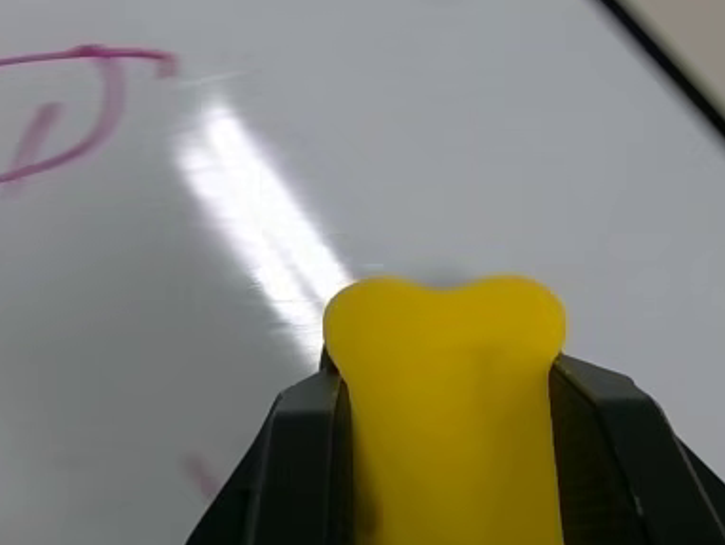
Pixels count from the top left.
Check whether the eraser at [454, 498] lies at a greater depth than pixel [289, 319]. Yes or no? No
